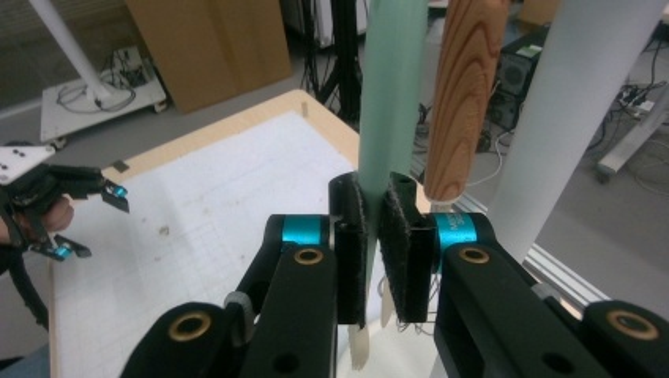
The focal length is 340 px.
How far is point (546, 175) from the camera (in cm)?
10.0
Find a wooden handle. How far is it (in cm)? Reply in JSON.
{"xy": [477, 16], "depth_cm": 11.0}
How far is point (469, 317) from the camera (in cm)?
6.0
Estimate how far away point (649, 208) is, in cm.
125.6
